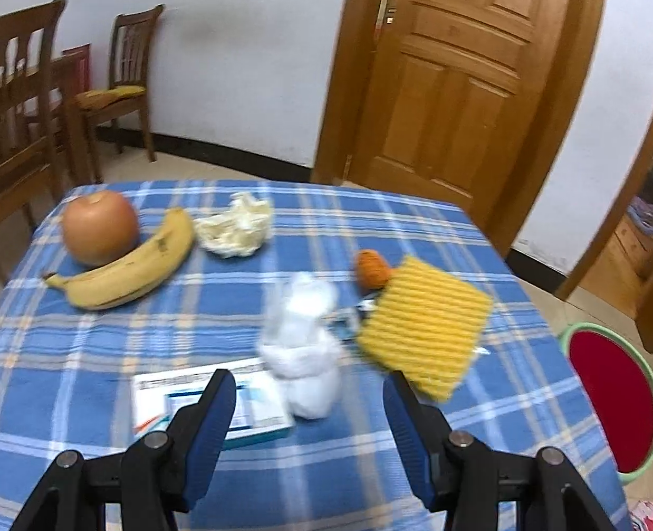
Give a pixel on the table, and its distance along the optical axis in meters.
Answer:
(54, 392), 0.147 meters

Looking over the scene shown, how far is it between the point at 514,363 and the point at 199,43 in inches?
68.13

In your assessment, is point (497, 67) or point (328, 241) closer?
point (328, 241)

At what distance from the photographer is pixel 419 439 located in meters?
0.074

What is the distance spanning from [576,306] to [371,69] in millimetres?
1555

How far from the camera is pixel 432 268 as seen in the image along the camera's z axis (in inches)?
8.66

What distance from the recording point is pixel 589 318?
1.264m

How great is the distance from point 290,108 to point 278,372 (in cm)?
139.9

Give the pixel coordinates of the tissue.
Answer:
(304, 351)

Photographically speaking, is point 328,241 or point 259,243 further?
point 328,241

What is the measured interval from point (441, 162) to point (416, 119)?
242 mm

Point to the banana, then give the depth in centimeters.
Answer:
(127, 270), 20.5 centimeters

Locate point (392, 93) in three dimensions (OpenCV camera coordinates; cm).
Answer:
(31.6, -81.6, 136.0)

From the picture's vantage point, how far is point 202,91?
1.391 metres

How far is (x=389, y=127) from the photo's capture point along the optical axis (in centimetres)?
146.3

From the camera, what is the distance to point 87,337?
184mm

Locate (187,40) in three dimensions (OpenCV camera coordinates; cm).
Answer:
(-67.2, -114.8, 123.0)

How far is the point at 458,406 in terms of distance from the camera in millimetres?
207

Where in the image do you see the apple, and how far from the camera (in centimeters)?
(98,226), 21.2 centimeters

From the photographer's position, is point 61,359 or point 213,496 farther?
point 61,359

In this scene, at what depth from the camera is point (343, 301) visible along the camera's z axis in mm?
269
